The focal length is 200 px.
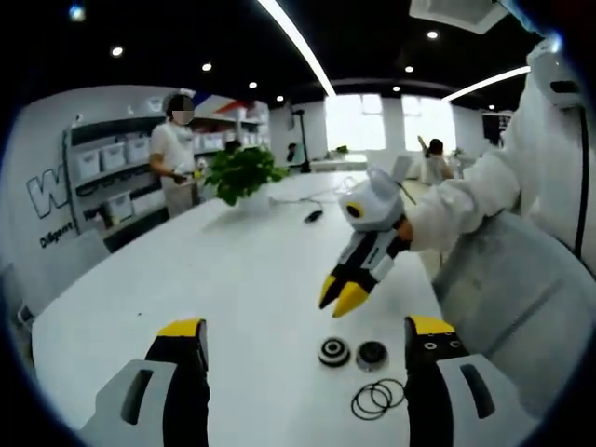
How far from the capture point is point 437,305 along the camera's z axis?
0.897 ft

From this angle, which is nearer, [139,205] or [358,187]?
[358,187]

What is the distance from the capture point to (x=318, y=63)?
8.143 ft

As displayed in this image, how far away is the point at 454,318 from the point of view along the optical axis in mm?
262

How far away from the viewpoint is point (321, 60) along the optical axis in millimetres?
2842

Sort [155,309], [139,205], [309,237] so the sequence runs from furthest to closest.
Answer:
[139,205] → [309,237] → [155,309]

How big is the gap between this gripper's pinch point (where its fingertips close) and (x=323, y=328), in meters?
0.195

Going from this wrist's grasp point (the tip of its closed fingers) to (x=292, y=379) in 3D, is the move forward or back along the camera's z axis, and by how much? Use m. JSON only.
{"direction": "forward", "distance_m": 0.086}

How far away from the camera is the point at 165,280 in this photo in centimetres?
42.4

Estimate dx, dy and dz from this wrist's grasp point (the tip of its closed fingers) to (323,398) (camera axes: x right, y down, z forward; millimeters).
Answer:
(22, 145, 57)

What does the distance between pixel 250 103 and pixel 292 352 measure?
4559 mm

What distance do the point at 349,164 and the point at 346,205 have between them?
9.611 ft

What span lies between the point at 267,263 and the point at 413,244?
13.24 inches

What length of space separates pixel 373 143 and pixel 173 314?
5191mm

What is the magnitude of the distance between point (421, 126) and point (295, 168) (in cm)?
411.3

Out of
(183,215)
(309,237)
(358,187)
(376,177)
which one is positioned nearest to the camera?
(376,177)

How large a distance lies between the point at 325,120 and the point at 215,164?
15.246 feet

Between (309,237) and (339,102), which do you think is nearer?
(309,237)

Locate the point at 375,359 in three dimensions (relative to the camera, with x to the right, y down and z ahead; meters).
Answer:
(0.092, 0.165, 0.197)

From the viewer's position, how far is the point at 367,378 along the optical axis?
189 mm

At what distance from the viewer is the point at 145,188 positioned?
2.024 m

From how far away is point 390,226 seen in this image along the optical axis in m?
0.247

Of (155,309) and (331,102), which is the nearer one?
(155,309)

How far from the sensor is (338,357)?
0.213 m

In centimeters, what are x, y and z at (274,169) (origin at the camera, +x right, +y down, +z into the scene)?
(-11.8, -24.5, 79.2)

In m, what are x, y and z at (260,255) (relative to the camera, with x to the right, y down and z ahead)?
(-0.113, 0.071, 0.517)

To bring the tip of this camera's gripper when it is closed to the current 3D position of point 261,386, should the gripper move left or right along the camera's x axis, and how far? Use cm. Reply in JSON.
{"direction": "left", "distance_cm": 5.7}
